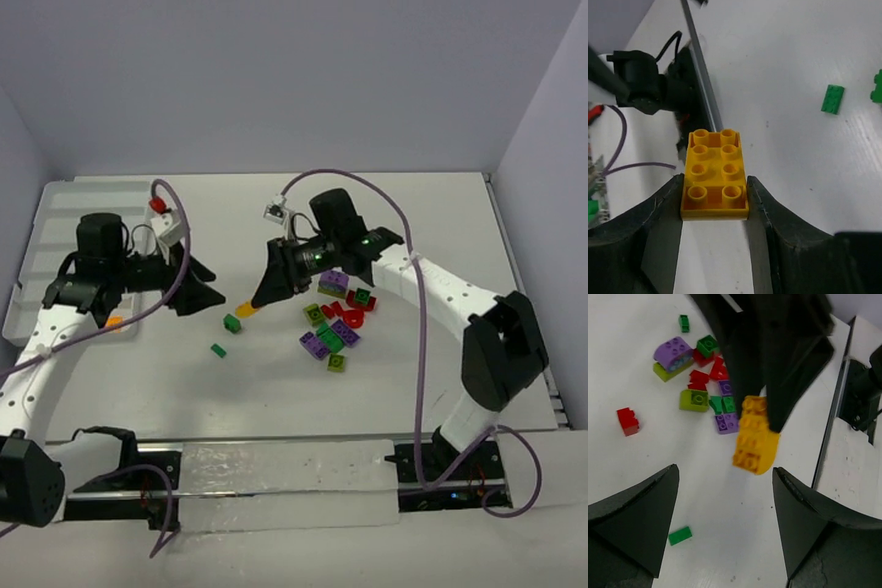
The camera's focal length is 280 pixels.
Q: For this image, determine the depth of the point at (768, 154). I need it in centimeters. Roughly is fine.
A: About 39 centimeters.
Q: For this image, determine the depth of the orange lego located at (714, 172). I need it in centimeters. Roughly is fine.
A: About 14 centimeters.
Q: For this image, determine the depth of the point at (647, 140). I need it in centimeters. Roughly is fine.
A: About 66 centimeters.
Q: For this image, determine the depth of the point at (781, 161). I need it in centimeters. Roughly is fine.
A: About 37 centimeters.
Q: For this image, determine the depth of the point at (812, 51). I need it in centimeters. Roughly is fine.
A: About 35 centimeters.
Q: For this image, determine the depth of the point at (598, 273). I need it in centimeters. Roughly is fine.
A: About 5 centimeters.
